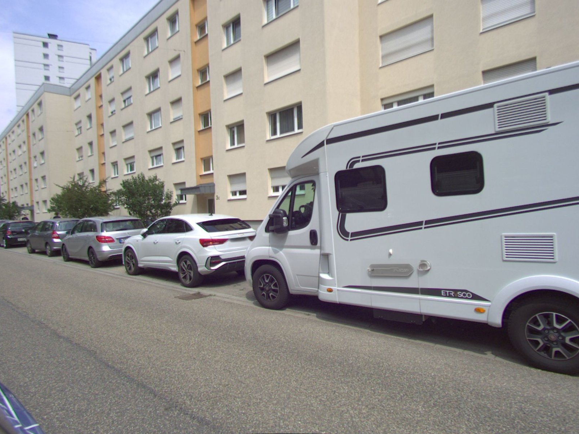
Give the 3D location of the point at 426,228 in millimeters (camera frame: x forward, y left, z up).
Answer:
(4015, -1524, -118)

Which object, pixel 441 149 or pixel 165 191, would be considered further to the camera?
pixel 165 191

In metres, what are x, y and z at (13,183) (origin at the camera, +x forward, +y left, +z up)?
(56.73, 43.44, 5.17)

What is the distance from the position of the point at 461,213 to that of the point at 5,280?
425 inches

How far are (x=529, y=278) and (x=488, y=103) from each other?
1.67 m

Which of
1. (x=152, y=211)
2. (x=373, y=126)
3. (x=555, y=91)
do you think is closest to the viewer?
(x=555, y=91)

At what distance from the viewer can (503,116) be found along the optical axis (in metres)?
3.44

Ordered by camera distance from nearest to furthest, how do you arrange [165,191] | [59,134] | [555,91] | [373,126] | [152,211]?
[555,91], [373,126], [152,211], [165,191], [59,134]

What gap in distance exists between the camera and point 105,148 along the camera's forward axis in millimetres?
34288

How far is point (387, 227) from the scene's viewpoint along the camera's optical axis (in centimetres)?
431

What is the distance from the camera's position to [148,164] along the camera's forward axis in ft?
91.3

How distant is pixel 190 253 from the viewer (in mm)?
7626

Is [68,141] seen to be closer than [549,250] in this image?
No

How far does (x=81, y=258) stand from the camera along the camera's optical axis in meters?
12.0

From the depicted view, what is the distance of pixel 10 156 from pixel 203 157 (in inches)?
2097

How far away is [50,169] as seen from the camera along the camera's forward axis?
131 ft

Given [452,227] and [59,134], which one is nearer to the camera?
[452,227]

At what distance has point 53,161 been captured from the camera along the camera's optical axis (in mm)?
40246

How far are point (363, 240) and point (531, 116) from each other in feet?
6.98

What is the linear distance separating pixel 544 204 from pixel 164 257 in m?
7.42

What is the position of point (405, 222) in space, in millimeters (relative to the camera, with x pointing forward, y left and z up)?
(4184, -1349, -68)

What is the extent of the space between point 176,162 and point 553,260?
80.3 feet

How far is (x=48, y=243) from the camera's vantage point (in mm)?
15125
